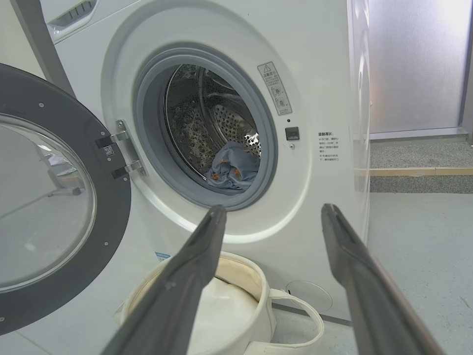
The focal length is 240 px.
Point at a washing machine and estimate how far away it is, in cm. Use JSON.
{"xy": [252, 51], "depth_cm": 38.0}
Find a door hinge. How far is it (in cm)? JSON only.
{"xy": [107, 141], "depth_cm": 53.5}
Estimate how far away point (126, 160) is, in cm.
57.7
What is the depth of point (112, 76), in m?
0.503
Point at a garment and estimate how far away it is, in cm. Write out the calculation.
Location: (232, 174)
Opposite edges: (225, 188), (243, 148)
Size in pixels = sqrt((243 - 225)**2 + (188 - 148)**2) = 44 px
Physical size ~ 11.3 cm
Depth = focal length * physical size / size in pixels = 240 * 11.3 / 44 = 61.6 cm
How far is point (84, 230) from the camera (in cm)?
50.8
